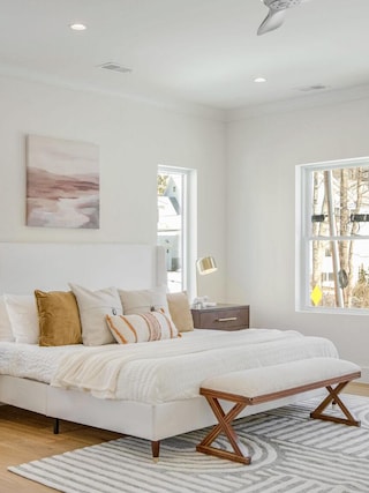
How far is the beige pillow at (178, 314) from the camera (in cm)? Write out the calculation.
Edge pixels: (177, 292), (183, 332)
Real size ~ 33.5 cm
Size in the image = sqrt((183 - 177)**2 + (332 - 292)**2) = 40 px
Focal length ~ 680 px
Depth = focal length * real size / size in the image = 680 * 33.5 / 40 = 569.5 cm
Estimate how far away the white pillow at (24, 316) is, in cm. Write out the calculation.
Edge pixels: (18, 295), (28, 343)
Real size ~ 35.4 cm
Size in the image = sqrt((28 - 18)**2 + (343 - 295)**2) = 49 px
Depth = focal length * real size / size in the image = 680 * 35.4 / 49 = 491.3 cm
